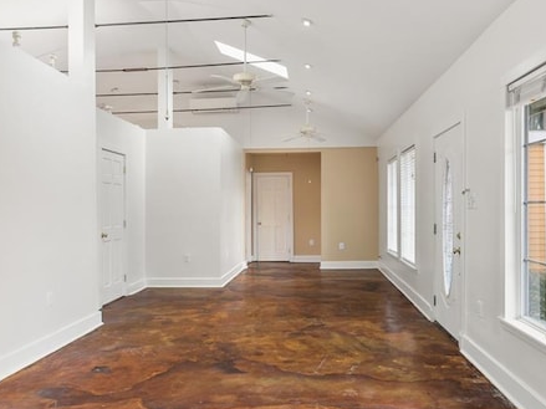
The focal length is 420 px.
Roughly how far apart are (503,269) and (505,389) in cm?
80

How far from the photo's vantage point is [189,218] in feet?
22.7

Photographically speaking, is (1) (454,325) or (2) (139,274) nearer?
(1) (454,325)

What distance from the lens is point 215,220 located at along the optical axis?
691 centimetres

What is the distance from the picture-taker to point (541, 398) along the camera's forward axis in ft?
7.80

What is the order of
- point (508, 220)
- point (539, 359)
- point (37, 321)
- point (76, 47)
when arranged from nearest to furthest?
point (539, 359) → point (508, 220) → point (37, 321) → point (76, 47)

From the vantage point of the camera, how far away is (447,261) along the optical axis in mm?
4304

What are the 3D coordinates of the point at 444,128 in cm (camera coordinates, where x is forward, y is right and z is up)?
(430, 175, 77)

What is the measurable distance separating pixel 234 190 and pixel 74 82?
13.9 feet

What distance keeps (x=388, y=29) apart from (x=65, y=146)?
10.6ft

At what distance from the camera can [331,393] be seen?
9.41 feet

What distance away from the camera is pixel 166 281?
697cm

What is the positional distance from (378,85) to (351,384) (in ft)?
12.7

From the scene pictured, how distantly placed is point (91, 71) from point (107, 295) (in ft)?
9.60

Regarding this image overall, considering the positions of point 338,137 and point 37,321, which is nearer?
point 37,321

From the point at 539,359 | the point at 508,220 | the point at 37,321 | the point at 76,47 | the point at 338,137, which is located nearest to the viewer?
the point at 539,359

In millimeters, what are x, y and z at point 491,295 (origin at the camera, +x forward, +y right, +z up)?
(3093, 1620, -672)

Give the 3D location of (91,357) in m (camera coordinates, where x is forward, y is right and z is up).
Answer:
(3.69, -1.57, -1.33)

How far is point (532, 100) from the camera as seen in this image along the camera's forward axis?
103 inches

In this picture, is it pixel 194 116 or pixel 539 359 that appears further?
pixel 194 116

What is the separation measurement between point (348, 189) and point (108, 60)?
17.5ft

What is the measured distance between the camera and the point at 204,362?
3.53m

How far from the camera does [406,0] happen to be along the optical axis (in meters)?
3.24
